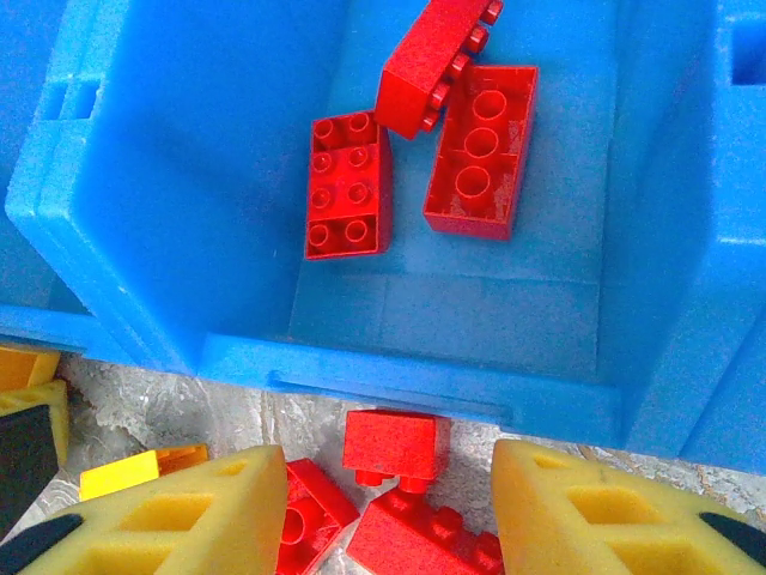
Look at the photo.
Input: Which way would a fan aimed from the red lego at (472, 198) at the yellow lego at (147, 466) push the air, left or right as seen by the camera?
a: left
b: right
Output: a: left
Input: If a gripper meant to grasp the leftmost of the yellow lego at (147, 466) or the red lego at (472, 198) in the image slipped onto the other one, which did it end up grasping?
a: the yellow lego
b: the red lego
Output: b: the red lego
